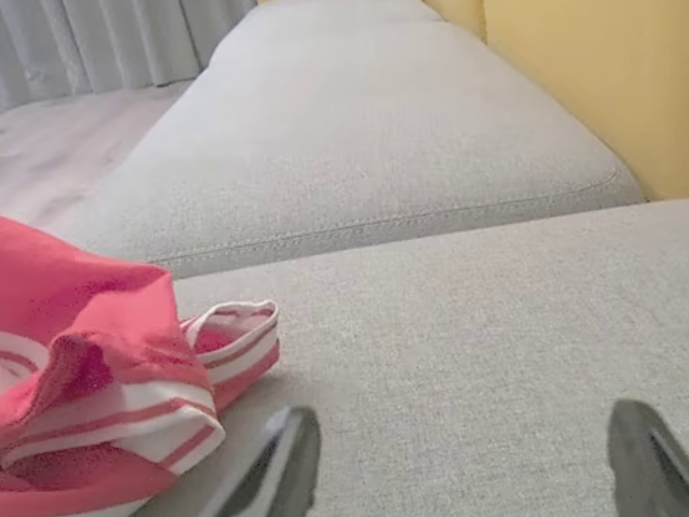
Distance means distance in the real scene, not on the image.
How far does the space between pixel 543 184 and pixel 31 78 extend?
3.583 meters

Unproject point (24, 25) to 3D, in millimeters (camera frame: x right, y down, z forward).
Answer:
(-1418, -1025, 3667)

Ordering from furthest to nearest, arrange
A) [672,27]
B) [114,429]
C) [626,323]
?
[672,27] > [626,323] > [114,429]

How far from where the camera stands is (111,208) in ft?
2.405

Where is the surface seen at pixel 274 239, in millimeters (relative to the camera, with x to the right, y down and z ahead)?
(-58, -15, 647)

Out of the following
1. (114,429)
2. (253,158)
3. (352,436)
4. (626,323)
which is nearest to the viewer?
(114,429)

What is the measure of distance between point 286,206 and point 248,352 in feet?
1.231

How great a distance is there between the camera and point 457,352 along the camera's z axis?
0.314 m

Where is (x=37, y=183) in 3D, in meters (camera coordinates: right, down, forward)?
(-0.893, -0.209, 2.343)

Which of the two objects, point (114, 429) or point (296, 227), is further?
point (296, 227)

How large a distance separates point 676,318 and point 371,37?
3.823 feet

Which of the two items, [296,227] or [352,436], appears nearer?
[352,436]

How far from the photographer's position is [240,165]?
0.751 metres

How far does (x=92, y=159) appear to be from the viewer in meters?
2.521

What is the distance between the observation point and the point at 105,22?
3.658 meters

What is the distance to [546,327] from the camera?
0.322 meters

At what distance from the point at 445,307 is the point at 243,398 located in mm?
110

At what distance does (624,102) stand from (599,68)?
0.298ft

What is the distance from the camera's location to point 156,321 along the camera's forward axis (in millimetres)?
235

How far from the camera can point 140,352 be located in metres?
0.222

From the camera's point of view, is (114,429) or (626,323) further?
(626,323)

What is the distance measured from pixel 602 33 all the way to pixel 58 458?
737mm

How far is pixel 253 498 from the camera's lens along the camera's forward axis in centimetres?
9.2
